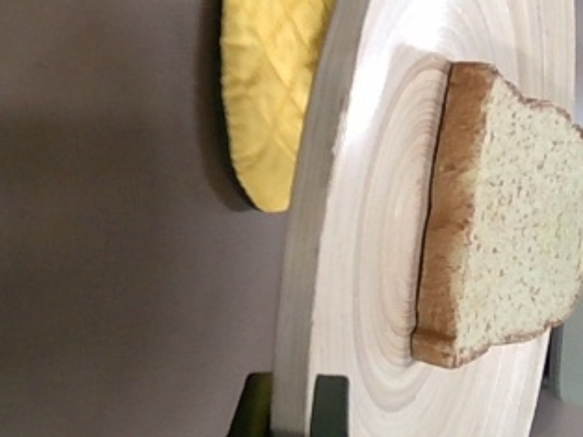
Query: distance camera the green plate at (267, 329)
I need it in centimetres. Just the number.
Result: No green plate in this image.
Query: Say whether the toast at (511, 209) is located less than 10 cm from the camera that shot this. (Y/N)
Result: N.
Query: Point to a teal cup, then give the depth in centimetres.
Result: Teal cup not found.
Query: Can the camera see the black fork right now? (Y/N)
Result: N.
